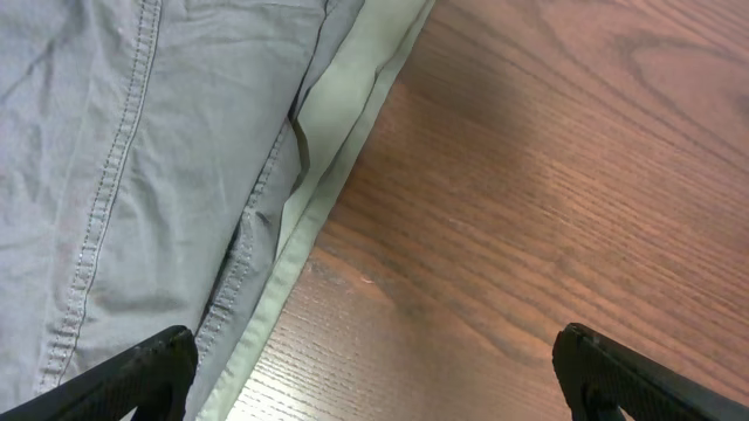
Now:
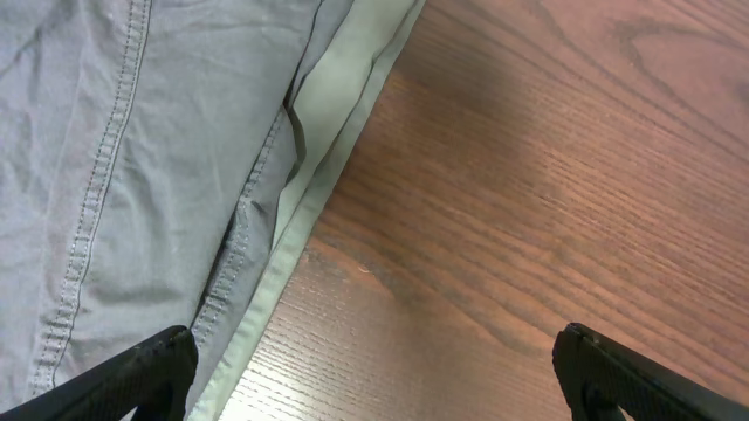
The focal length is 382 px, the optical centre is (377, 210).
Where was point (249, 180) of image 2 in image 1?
[254, 191]
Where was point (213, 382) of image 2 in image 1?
[216, 392]
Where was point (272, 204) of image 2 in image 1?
[276, 214]
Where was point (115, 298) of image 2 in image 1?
[120, 307]
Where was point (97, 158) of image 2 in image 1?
[105, 169]
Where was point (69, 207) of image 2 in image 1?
[77, 217]
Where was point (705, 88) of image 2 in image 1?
[704, 100]
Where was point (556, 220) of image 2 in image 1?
[557, 231]
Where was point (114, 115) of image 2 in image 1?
[122, 127]
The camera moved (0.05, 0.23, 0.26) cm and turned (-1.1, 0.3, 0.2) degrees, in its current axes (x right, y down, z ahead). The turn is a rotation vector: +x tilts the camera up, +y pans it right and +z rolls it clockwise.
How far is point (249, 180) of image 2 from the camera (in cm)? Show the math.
In image 1: (254, 191)
Lens distortion: small
Corrected for the turn = (254, 191) rotated by (1.1, -0.3, -0.2) degrees = (252, 184)
Shift in y = 184 - 180 = 4 px, too small to triangulate
Estimated depth: about 21.1 cm
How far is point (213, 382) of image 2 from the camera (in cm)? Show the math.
In image 1: (216, 392)
Lens distortion: small
Corrected for the turn = (216, 392) rotated by (1.1, -0.3, -0.2) degrees = (216, 384)
Shift in x = 216 - 213 = 3 px, too small to triangulate
Estimated depth: about 21.8 cm
